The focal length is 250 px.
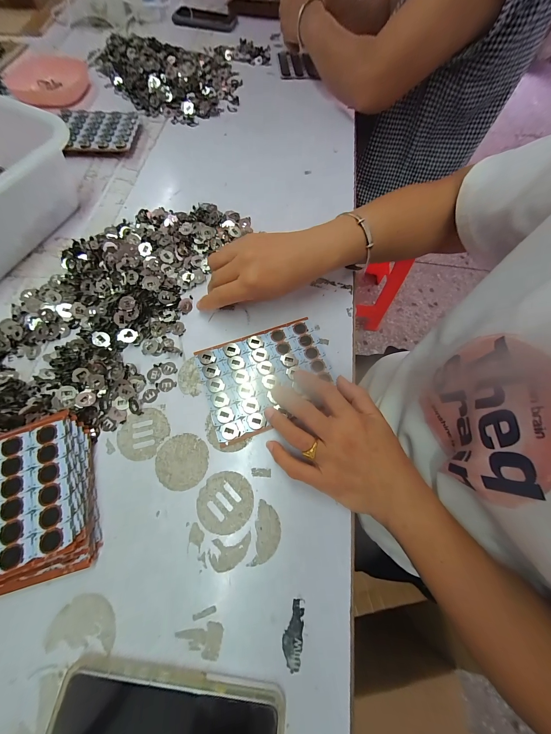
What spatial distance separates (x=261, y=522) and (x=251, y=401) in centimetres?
11.9

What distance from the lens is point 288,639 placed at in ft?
0.673

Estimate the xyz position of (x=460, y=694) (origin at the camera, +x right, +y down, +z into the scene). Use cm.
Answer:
(57.8, 102.3, 76.8)

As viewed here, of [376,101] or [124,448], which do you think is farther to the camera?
[376,101]

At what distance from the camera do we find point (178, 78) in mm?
505

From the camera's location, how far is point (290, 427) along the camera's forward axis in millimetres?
242

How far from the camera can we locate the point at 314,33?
50.3 cm

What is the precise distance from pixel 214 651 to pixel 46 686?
0.423 ft

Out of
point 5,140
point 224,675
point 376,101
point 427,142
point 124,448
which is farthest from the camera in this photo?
point 427,142

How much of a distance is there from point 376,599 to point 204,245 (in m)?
0.735

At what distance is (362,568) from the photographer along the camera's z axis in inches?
15.36

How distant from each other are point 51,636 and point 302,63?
1.071m

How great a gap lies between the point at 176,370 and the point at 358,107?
0.616m

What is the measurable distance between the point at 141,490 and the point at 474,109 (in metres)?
0.876

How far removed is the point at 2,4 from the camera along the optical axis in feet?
2.136

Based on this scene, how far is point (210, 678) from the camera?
0.191 metres

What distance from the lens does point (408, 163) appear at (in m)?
0.586

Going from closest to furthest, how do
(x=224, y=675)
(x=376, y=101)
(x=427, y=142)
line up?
(x=224, y=675) → (x=376, y=101) → (x=427, y=142)

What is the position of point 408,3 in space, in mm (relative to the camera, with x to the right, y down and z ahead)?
(204, -559, 378)

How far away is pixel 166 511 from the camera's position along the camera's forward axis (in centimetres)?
23.8

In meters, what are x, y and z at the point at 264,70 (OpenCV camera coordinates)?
(-0.026, -0.695, 0.576)

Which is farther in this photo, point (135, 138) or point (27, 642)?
point (135, 138)

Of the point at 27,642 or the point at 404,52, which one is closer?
the point at 27,642
